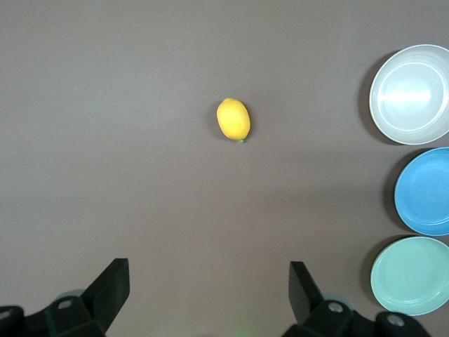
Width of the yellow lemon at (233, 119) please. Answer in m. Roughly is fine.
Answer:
0.06 m.
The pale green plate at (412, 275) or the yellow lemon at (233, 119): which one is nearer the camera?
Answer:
The yellow lemon.
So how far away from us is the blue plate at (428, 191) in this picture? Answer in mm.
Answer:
598 mm.
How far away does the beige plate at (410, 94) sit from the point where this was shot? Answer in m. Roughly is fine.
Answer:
0.56 m.
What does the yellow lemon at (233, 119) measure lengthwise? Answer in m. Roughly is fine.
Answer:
0.09 m.
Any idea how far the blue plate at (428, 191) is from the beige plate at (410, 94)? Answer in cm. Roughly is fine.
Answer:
22 cm.
